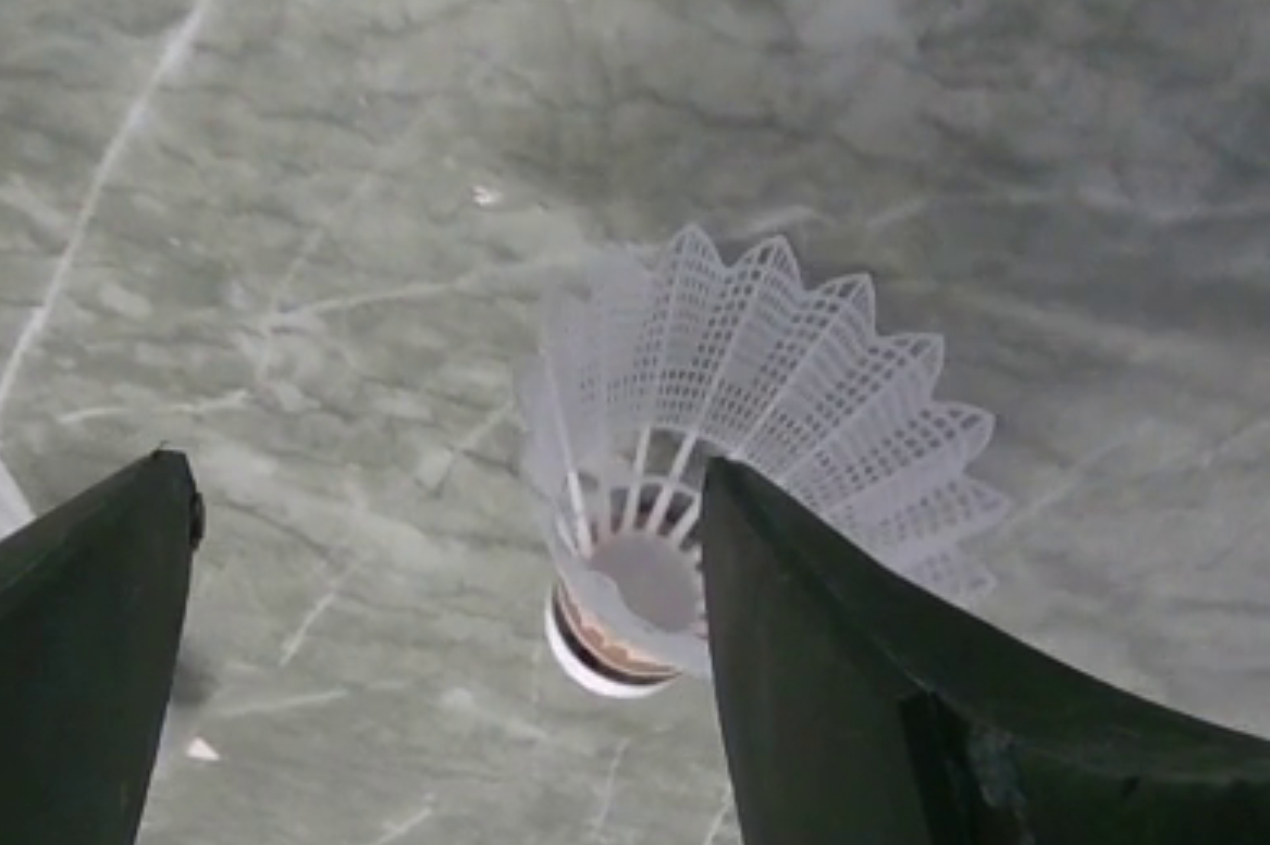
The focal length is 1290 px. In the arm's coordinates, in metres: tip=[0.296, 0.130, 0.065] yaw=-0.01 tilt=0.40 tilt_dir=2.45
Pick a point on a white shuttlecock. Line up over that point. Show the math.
White shuttlecock: pixel (680, 360)
Going straight down, the gripper lands at: (564, 253)
Error right in the picture ≈ 0.019 m
Error up in the picture ≈ -0.015 m
Picture right, in the arm's axes = (cos(yaw), sin(yaw)) = (cos(-0.01), sin(-0.01)) = (1.000, -0.010)
Picture up, in the arm's axes = (-sin(yaw), cos(yaw)) = (0.010, 1.000)
Move = error right × picture right + error up × picture up = 0.019 × (1.000, -0.010) + (-0.015) × (0.010, 1.000) = (0.019, -0.015) m
New position = tip + move = (0.296, 0.130) + (0.019, -0.015) = (0.315, 0.115) m
Distance to move = √(0.019² + (-0.015)²) = 0.024 m
Lined up before moving (within 0.02 m)? 0.024 ≥ 0.02, so no
